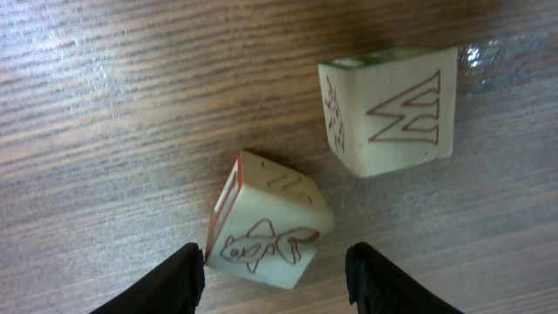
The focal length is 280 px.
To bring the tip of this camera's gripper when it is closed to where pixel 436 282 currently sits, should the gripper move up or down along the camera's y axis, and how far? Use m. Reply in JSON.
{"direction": "down", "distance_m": 0.031}

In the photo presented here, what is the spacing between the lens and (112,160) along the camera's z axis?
0.322 ft

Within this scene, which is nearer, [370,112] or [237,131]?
[370,112]

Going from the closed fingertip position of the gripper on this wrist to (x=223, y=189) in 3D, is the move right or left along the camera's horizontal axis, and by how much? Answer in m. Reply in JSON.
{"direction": "left", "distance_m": 0.020}

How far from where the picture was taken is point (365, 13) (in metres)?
0.092

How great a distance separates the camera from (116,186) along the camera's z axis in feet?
0.334

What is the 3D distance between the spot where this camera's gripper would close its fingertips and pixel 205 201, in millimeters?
35

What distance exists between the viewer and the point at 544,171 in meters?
0.128

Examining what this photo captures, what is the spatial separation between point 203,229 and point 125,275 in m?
0.039

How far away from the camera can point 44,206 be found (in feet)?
0.330

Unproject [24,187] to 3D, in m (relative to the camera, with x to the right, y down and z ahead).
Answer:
(-0.089, 0.010, 0.097)

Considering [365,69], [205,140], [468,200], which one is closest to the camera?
[365,69]

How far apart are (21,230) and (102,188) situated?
3.4cm

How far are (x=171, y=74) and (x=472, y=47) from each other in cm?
10.6

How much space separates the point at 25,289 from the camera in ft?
0.368

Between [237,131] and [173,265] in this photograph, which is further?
[237,131]

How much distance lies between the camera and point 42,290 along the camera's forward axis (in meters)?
0.113

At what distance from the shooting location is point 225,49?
0.296ft

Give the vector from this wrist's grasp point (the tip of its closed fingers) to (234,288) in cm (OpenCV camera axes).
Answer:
(-2.0, 2.5, 3.2)

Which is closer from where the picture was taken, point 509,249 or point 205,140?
point 205,140

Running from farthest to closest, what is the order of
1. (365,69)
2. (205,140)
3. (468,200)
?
(468,200)
(205,140)
(365,69)

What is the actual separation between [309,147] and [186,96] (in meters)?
0.047

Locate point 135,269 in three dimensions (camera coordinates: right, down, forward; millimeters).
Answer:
(-59, 46, 116)

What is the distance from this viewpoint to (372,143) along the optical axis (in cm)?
7.6

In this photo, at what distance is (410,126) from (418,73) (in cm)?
1.4

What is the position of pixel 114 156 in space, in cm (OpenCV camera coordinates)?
(-5.7, 0.0, 9.8)

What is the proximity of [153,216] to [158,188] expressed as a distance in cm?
1.2
